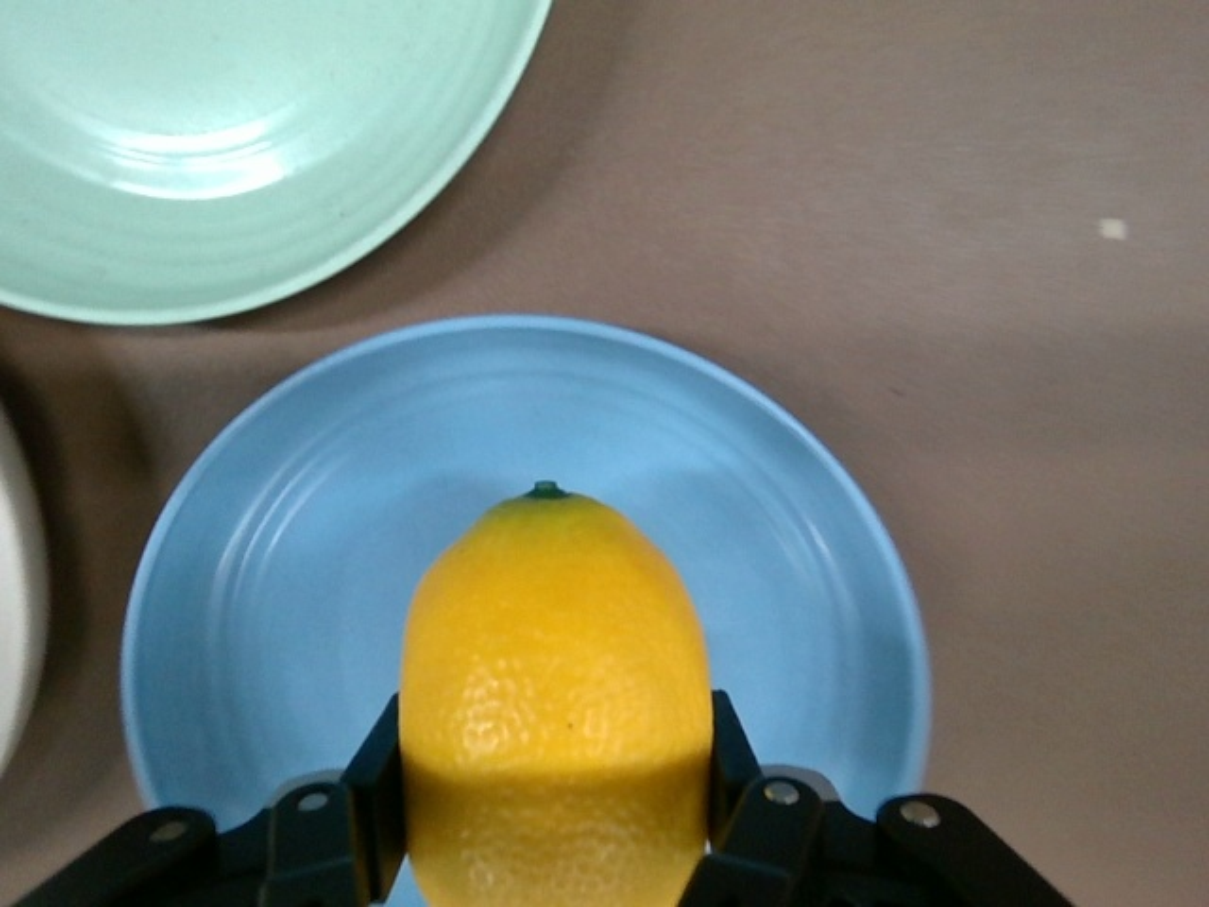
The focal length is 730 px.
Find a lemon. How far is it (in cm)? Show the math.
Location: (556, 722)
Opposite edges: (401, 694), (709, 694)
Apparent size = 709 − 401 = 308 px
Actual size ≈ 5.7 cm
Distance = focal length × actual size ÷ apparent size = 730 × 5.7 ÷ 308 = 13.5 cm
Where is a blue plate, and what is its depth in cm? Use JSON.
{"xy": [291, 547], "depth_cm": 18.3}
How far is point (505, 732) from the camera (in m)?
0.124
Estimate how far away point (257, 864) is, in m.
0.103
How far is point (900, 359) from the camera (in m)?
0.185
